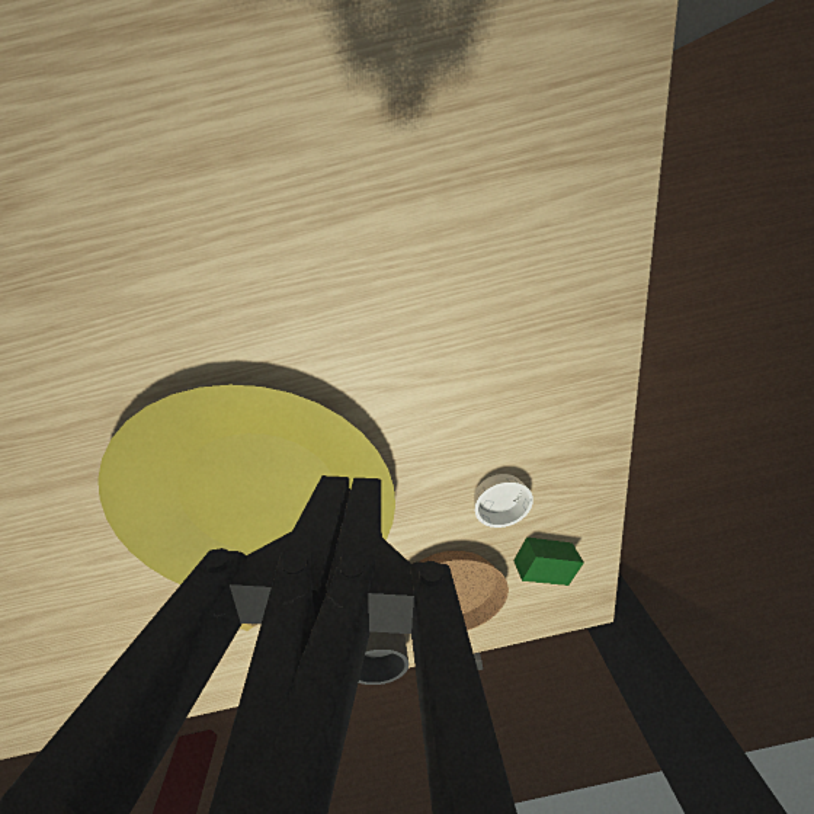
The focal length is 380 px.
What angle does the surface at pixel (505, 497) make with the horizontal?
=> 0 deg.
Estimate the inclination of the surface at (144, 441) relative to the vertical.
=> 71 deg.
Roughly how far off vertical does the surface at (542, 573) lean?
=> 90 deg.
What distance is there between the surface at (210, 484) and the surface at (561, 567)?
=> 33.2 cm.
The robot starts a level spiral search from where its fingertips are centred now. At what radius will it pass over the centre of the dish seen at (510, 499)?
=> 20.4 cm.
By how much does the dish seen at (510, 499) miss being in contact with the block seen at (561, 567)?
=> 4.3 cm.
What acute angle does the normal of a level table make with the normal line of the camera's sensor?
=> 29 deg.
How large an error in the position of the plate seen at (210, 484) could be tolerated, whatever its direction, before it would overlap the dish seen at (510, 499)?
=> 7.2 cm.
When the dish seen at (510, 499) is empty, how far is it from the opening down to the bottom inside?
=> 1.3 cm.
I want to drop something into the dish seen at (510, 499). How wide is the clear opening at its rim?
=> 4.7 cm.
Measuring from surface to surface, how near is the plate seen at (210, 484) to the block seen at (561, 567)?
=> 14.5 cm.
